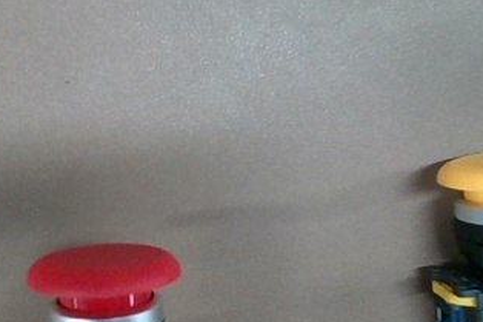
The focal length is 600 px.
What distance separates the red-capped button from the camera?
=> 14.3 cm
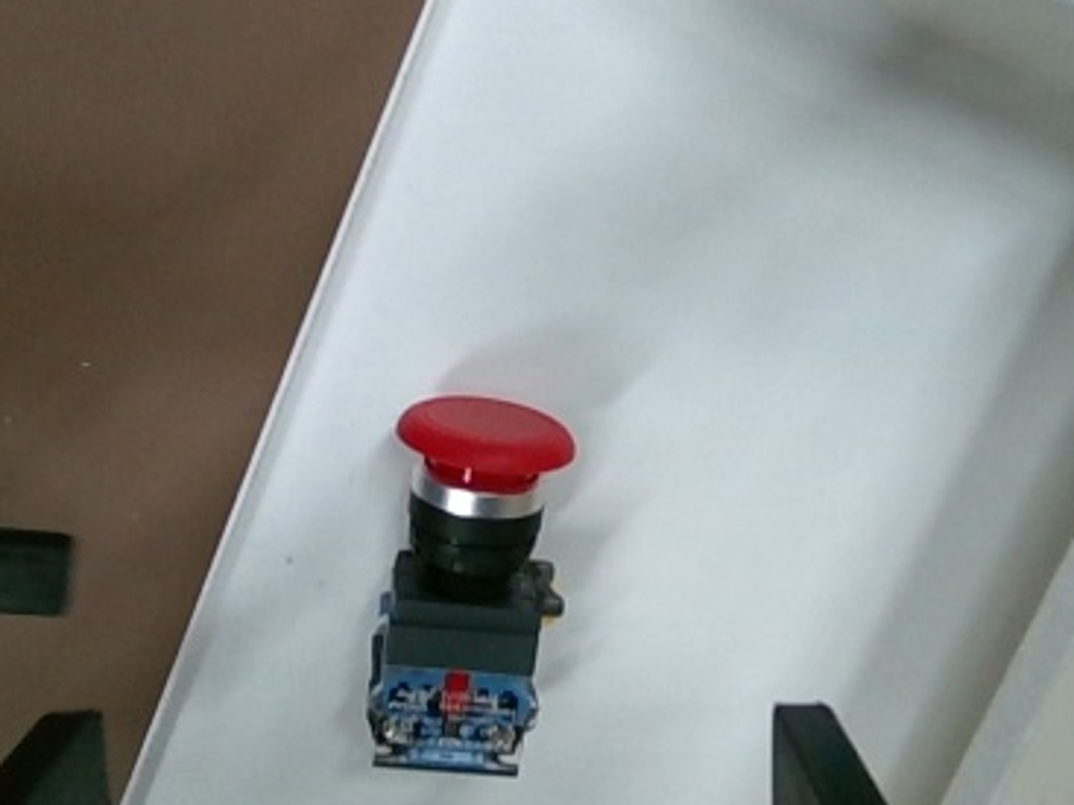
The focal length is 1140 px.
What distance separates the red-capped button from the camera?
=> 23.6 cm
